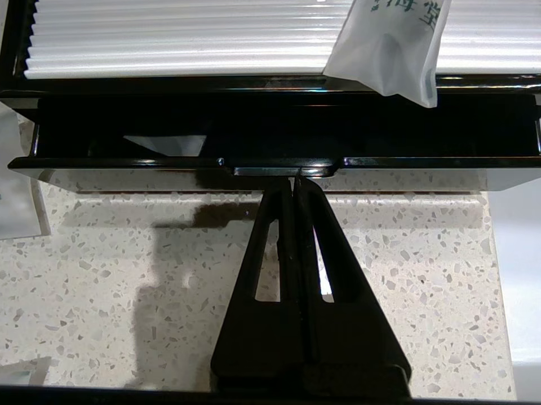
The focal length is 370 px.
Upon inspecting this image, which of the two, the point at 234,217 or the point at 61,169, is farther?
the point at 234,217

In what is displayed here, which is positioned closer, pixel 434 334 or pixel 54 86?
pixel 54 86

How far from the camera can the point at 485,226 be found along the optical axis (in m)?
0.191

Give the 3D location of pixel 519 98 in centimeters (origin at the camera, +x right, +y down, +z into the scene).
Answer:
(9.2, -3.9, 13.7)

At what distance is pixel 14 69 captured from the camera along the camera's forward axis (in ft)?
0.441

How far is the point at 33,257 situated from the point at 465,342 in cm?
22.4

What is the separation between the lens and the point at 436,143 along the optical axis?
0.181 m

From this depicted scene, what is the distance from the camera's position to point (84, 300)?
18.3cm

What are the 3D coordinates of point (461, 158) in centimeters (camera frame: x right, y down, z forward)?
(7.1, -1.6, 13.8)

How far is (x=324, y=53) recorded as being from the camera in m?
0.134

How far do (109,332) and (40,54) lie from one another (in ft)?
0.425

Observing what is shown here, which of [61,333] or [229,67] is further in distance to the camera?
[61,333]

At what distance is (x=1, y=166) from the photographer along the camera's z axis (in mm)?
173

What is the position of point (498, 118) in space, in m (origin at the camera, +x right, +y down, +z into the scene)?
(0.095, -0.035, 0.155)

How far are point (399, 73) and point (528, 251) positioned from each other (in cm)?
28.4

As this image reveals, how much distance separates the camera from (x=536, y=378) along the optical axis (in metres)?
0.289

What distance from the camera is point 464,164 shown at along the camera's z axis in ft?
0.453

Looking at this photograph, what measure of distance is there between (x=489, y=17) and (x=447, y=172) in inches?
2.37

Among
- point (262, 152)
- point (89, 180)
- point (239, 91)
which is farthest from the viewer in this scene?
point (262, 152)

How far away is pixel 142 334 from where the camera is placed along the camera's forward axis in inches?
7.05

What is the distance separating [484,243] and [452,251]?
17 millimetres

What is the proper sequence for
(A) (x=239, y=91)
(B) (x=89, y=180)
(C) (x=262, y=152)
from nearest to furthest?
(A) (x=239, y=91)
(B) (x=89, y=180)
(C) (x=262, y=152)

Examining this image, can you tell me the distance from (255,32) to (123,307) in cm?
14.3
